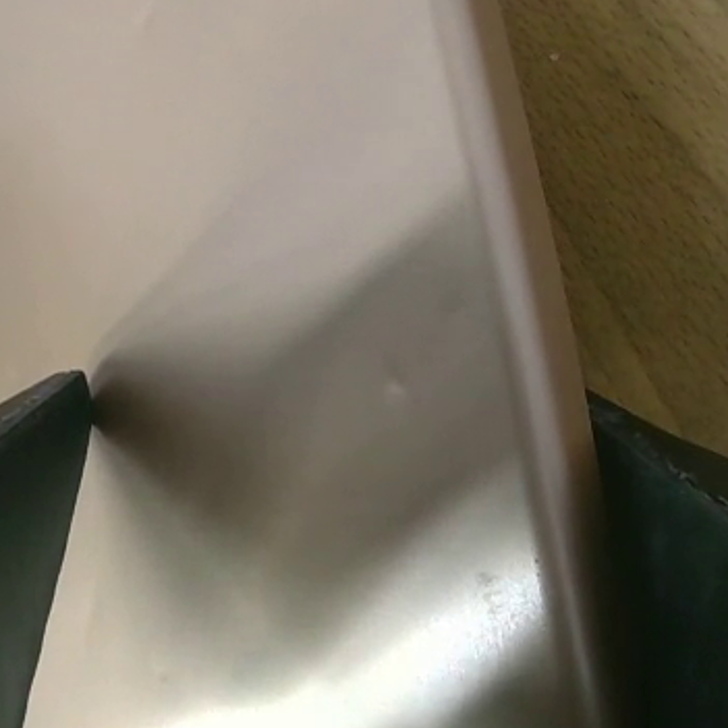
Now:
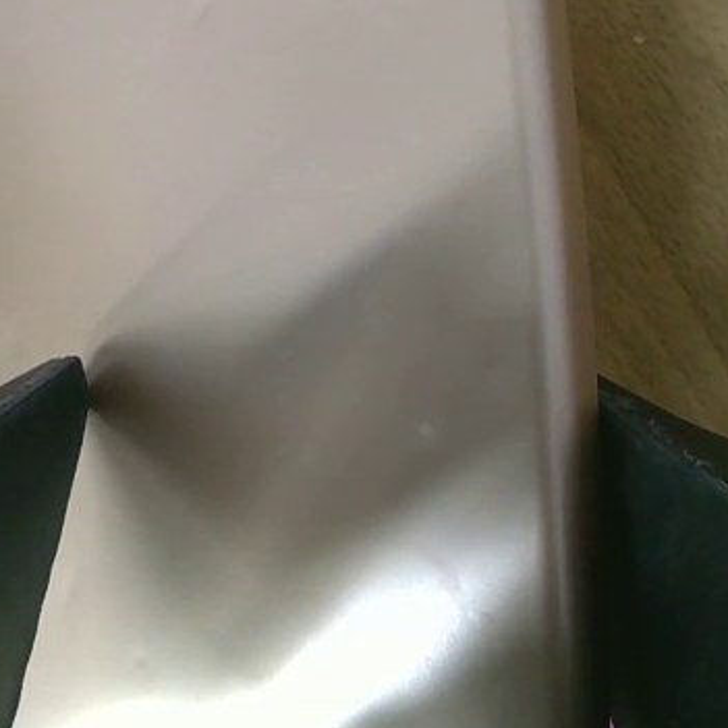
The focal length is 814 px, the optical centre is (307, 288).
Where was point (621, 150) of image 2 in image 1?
[542, 163]
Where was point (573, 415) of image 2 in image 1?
moved
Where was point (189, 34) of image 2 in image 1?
[117, 82]
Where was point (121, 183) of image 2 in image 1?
[65, 220]
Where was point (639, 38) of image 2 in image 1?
[554, 55]
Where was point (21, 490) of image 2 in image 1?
on the gripper
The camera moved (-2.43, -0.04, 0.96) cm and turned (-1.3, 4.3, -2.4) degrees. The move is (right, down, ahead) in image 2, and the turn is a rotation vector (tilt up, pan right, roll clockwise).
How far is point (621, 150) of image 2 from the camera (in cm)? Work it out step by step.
Same point in image 1: (542, 163)
Lens distortion: small
Corrected for the turn = (542, 163) rotated by (1.3, -4.3, 2.4) degrees = (483, 155)
Disparity in x = 483 - 621 = -138 px
Pixels from centre = 483 - 307 = 176 px
Depth = (focal length * move right - pixels from centre * move ahead) / disparity = (814 * (-2.43) - 176 * 0.96) / (-138) = (-1978.02 - 168.96) / (-138) = -2146.98 / (-138) = 15.6 cm
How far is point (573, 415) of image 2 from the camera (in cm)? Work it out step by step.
Same point in image 1: it moved, so can't triangulate
Depth by eye ~ 10.2 cm
